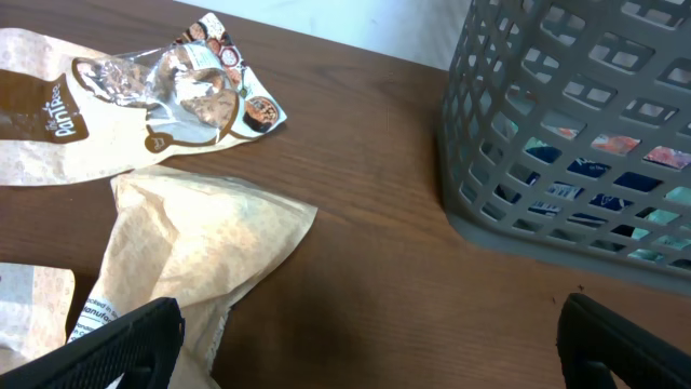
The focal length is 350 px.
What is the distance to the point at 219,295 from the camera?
207mm

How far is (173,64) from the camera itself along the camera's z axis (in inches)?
12.94

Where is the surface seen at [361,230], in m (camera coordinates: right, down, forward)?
(0.012, 0.031, 0.305)

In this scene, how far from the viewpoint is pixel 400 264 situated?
290 mm

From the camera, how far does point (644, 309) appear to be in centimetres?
31.4

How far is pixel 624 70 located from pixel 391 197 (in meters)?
0.200

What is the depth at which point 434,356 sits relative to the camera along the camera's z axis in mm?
244

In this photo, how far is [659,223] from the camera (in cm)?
26.1

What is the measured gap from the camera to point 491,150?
0.876ft

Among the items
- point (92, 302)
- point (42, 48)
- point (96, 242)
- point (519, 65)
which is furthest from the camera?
point (42, 48)

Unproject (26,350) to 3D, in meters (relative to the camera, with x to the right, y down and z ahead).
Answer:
(-0.159, 0.077, 0.172)

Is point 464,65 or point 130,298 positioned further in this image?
point 464,65

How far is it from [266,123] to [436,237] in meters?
0.197

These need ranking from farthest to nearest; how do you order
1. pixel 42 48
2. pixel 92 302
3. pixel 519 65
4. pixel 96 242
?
pixel 42 48, pixel 96 242, pixel 519 65, pixel 92 302

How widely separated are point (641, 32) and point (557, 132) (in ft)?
0.217

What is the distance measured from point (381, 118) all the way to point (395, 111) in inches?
1.10

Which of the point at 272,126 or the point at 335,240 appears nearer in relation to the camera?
the point at 335,240

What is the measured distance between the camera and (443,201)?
348 millimetres

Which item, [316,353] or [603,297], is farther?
[603,297]

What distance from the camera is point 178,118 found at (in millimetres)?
326

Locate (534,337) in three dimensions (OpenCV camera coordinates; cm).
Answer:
(14.6, 11.1, 27.1)

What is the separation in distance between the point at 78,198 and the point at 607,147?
1.251 feet

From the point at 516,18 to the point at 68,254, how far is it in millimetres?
334
